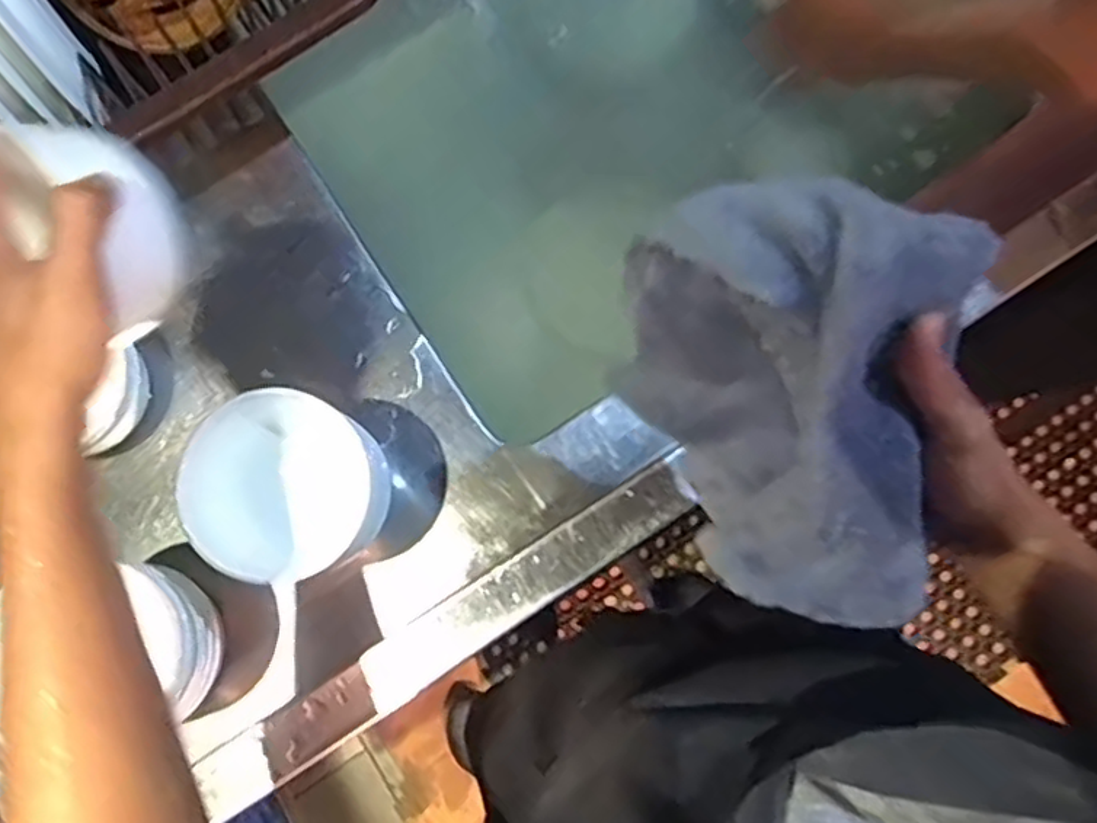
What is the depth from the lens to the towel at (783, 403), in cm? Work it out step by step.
Edge pixels: (830, 177), (741, 597)
Real size across the line of sight ≈ 18.4 cm
Apparent size = √((830 − 741)² + (597 − 177)²) = 429 px
Focal length ≈ 820 px
Distance = focal length × real size ÷ apparent size = 820 × 18.4 ÷ 429 = 35.2 cm
